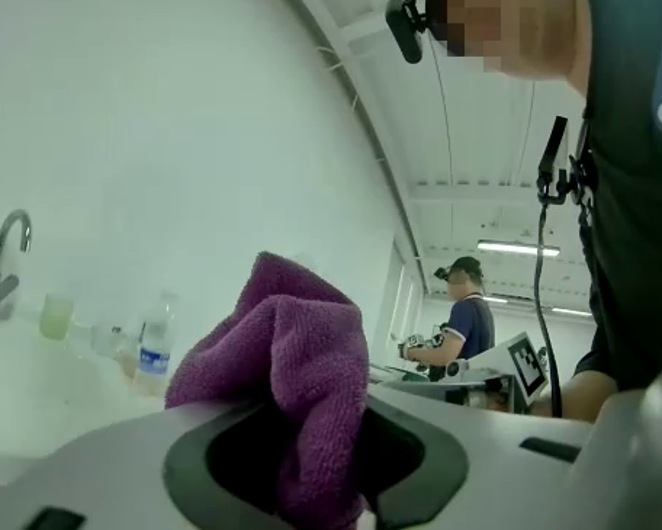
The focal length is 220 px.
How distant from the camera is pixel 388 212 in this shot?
2.576 meters

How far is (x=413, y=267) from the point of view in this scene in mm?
4364

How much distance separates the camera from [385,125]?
5.739 ft

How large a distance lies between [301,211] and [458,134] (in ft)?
5.726

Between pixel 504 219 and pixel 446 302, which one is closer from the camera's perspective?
pixel 504 219

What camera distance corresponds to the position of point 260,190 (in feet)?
2.997

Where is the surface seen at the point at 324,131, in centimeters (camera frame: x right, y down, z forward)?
(-3.0, -87.3, 131.8)

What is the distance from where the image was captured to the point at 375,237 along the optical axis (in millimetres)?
2236

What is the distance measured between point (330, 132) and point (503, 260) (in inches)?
151.24

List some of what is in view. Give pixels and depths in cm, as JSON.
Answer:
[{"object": "cloth", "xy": [289, 357], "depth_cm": 7.7}]

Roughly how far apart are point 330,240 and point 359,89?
3.948 ft

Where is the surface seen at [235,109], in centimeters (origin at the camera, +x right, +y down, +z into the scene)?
(-37.5, -64.7, 75.0)

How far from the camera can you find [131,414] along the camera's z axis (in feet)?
0.813

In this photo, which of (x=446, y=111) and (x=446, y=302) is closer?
(x=446, y=111)

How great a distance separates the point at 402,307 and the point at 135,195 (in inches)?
172.54

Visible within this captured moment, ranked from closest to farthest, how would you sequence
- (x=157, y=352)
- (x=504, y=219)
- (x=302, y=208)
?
(x=157, y=352) < (x=302, y=208) < (x=504, y=219)

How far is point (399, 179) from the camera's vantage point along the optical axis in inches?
90.95

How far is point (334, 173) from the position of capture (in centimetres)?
146.3
